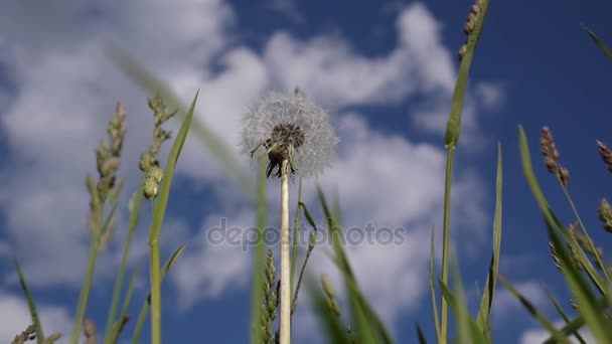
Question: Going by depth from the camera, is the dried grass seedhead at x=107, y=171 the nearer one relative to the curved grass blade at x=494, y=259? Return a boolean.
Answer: true

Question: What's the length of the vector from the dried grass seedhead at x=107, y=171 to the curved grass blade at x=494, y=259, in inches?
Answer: About 9.4 in, straight-line.

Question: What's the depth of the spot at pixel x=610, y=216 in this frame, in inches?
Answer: Roughly 25.6 in from the viewpoint.

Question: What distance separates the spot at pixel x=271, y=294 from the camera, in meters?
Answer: Depth: 0.554 m.

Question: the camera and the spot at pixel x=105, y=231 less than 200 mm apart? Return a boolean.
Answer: false

